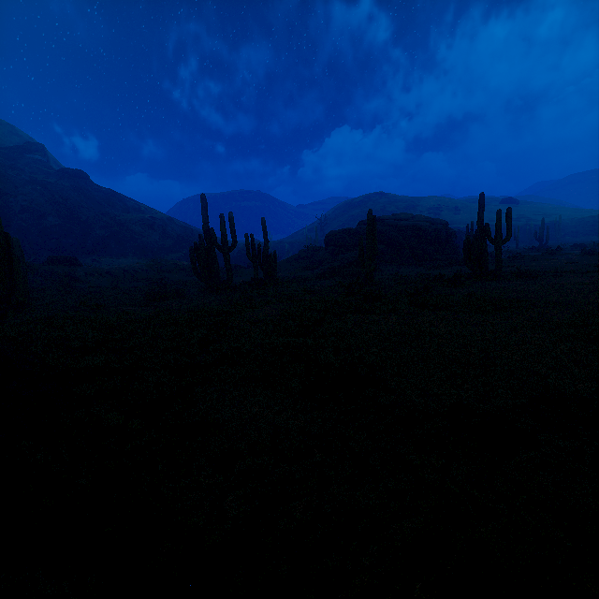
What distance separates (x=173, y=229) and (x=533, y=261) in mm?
46537

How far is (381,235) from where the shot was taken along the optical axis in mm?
27547

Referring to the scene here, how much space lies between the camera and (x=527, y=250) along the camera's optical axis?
3188cm

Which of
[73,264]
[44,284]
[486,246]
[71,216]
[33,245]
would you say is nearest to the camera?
[486,246]

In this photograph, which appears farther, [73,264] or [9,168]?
[9,168]

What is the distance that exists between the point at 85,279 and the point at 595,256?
36261mm

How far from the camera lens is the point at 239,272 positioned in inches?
1112

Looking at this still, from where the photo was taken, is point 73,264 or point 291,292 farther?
point 73,264

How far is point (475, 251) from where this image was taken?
1335 centimetres

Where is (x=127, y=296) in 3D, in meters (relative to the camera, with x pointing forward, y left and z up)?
(18.28, 10.48, 0.20)

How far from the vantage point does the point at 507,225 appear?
517 inches

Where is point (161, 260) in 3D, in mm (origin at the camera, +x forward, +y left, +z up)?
(30656, 14131, 3976)

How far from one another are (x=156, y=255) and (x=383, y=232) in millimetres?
29417

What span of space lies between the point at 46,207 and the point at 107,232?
7772 millimetres

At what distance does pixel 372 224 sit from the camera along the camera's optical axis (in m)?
14.3

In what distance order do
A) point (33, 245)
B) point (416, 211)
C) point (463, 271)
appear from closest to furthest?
point (463, 271)
point (33, 245)
point (416, 211)

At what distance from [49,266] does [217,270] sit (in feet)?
53.0

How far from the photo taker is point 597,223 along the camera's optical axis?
5781cm

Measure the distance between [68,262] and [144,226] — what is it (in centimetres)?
2060

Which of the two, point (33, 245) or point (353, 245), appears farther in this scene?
point (33, 245)

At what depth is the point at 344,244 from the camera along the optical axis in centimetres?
2673

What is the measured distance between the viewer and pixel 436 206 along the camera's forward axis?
79.8 metres

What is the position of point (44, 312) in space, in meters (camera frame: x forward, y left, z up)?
(11.88, 10.11, -0.50)
